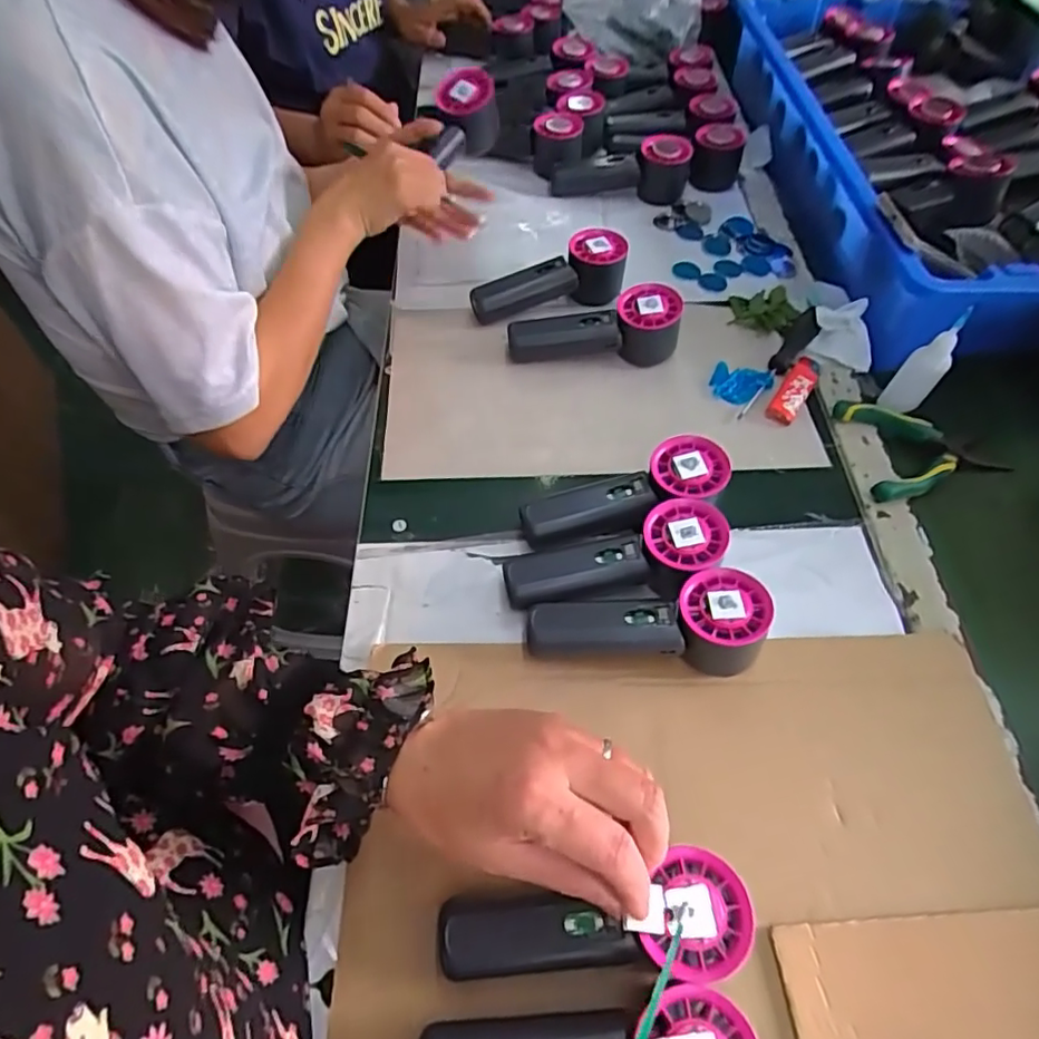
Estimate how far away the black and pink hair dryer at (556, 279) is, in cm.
62.5
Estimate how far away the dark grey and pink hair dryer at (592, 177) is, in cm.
73.2
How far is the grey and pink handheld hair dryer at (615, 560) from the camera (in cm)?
44.7
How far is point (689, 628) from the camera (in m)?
0.394
